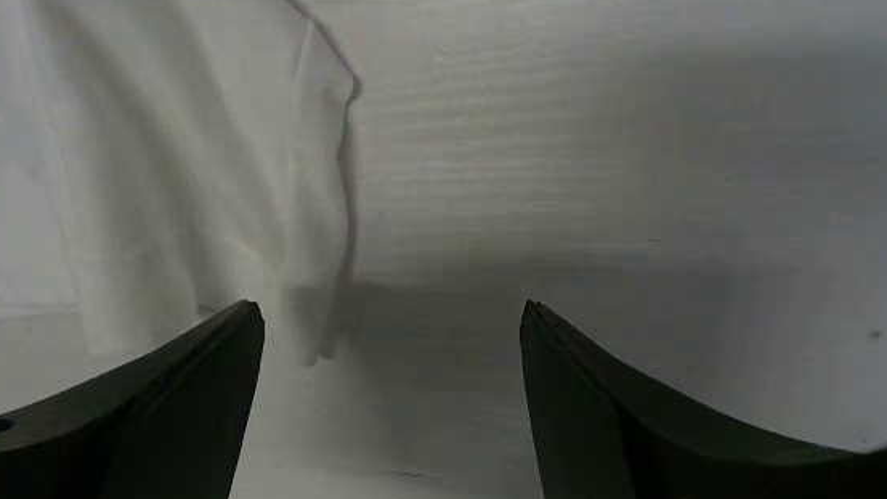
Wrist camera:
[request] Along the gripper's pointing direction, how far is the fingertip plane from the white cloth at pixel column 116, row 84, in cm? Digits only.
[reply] 5.9
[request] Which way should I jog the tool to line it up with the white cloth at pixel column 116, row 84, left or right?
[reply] left
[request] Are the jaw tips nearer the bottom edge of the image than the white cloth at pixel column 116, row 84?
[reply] yes
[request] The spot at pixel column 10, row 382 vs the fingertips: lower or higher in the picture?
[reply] lower
